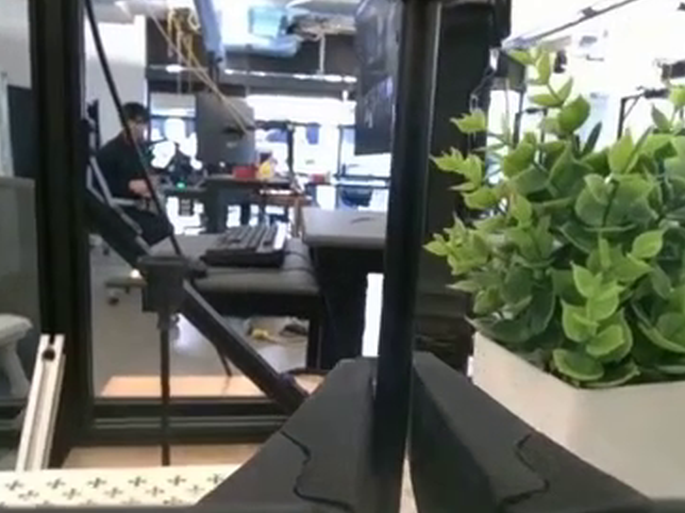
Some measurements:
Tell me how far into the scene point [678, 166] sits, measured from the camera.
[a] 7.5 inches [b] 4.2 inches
[a]
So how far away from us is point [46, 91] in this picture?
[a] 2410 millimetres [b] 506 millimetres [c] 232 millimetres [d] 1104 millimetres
[b]
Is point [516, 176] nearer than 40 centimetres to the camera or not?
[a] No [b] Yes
[b]
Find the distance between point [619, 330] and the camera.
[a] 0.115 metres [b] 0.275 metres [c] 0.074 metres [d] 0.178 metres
[d]
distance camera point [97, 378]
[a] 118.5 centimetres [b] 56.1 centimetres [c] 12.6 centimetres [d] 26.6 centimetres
[b]
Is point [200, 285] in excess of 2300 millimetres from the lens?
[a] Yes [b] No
[b]
